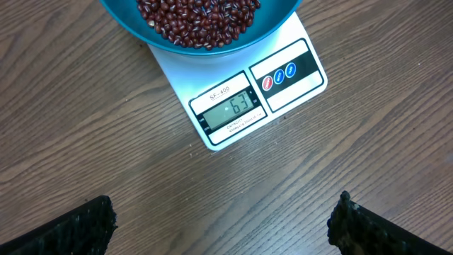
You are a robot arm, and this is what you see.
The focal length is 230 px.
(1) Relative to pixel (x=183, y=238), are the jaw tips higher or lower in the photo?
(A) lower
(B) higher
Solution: B
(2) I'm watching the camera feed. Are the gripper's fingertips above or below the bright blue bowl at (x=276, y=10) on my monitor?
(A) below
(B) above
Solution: A
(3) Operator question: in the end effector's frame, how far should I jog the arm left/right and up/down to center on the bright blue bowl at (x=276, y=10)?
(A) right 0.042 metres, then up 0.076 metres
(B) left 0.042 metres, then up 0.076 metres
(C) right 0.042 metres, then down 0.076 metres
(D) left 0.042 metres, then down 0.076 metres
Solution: A
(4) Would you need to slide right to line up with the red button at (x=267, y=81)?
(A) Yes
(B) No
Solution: A
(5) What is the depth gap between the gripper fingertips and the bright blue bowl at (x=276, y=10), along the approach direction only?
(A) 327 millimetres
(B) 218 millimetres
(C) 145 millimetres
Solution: C
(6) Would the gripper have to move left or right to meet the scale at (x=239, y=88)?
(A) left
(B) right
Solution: B
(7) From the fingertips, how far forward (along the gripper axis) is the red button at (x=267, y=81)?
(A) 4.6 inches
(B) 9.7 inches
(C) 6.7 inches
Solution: C
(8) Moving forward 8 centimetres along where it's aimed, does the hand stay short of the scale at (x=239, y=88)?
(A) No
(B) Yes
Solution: B
